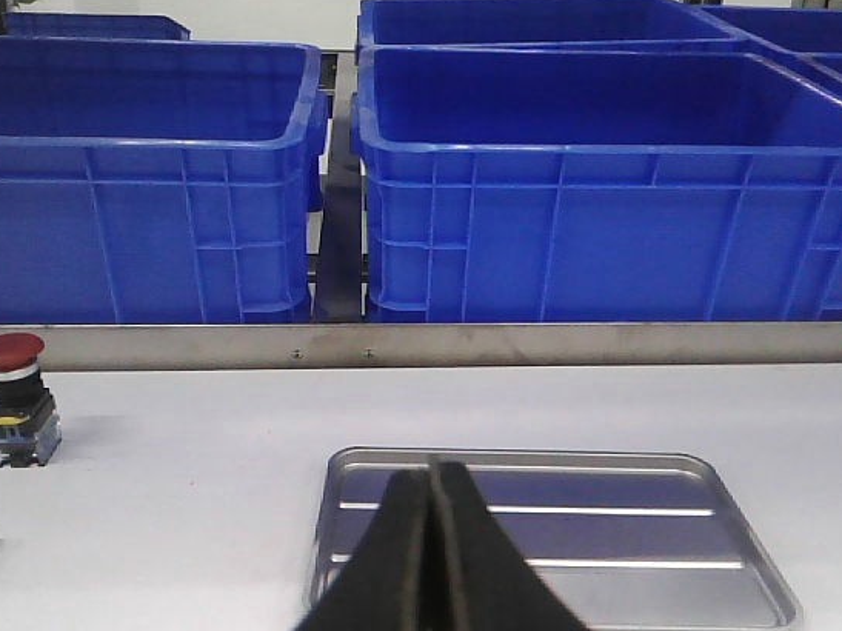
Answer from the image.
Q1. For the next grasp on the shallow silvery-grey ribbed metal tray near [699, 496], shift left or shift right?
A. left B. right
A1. B

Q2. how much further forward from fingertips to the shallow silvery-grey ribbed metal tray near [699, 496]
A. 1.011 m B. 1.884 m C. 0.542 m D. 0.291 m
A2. D

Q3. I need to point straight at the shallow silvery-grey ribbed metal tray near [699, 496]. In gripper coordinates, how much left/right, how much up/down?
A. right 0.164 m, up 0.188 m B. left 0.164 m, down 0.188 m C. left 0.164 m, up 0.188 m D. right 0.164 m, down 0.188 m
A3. D

